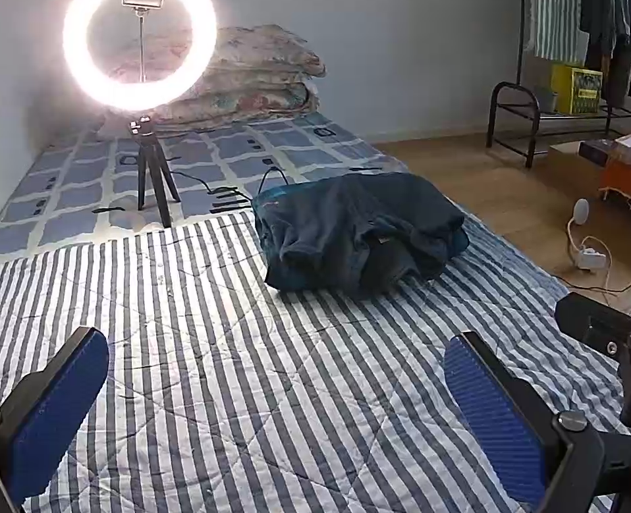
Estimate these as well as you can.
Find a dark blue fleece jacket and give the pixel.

(x=360, y=232)

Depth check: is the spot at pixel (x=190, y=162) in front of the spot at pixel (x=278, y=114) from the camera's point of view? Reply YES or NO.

YES

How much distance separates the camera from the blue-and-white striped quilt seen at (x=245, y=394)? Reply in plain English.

The distance between the lens and the blue-and-white striped quilt seen at (x=245, y=394) is 388 mm.

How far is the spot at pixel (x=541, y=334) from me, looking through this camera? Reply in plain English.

The photo places the spot at pixel (x=541, y=334) at a depth of 459 mm.

